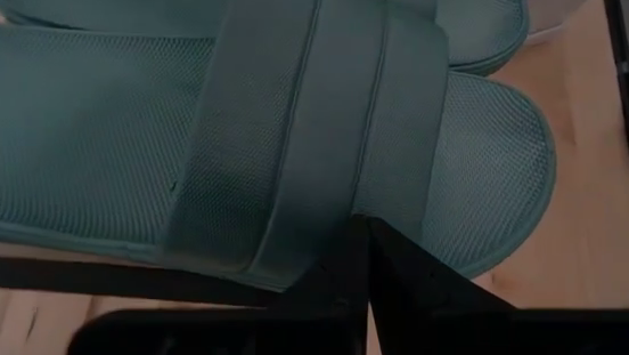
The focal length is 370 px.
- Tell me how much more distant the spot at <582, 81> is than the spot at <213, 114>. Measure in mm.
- approximately 254 millimetres
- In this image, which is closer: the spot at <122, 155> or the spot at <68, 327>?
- the spot at <122, 155>
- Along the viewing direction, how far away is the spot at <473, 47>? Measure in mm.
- approximately 145 millimetres
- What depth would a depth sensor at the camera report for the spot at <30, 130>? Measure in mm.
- approximately 126 millimetres
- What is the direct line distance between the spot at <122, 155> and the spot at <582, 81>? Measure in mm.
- approximately 433 millimetres
